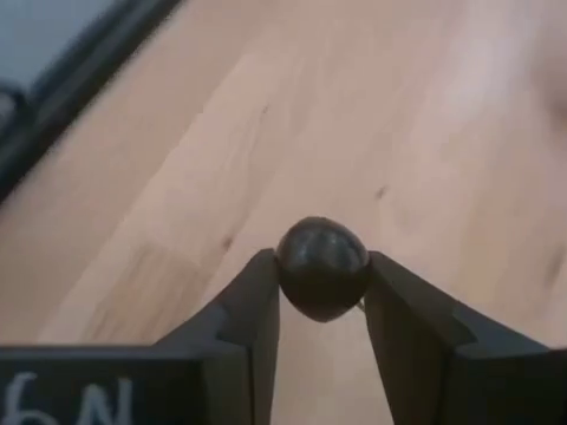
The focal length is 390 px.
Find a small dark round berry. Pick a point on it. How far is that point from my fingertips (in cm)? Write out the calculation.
Where the fingertips would meet: pixel (315, 276), depth ≈ 10.9 cm
Small dark round berry: pixel (323, 266), depth ≈ 9.1 cm
Ahead = object depth - fingertip depth = 9.1 - 10.9 = -1.8 cm
Right of the fingertips ≈ 0.0 cm
Down from the fingertips ≈ -0.5 cm
Straight-line distance = sqrt(ahead^2 + right^2 + down^2) = sqrt((-1.8)^2 + 0.0^2 + (-0.5)^2) = 1.9 cm
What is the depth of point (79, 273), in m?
0.15
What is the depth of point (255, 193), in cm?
17.0
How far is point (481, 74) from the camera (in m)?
0.21
